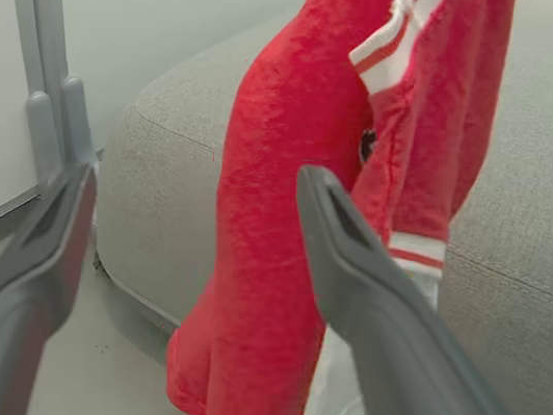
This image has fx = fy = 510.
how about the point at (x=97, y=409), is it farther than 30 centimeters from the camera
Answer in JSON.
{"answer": true}
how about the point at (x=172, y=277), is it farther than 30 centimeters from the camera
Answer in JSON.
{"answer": true}
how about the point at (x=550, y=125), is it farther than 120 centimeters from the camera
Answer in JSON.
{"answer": false}
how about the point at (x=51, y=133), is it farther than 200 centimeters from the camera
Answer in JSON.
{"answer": false}
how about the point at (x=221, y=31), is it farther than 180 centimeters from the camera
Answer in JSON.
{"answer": false}
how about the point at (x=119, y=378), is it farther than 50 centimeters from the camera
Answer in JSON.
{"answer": true}
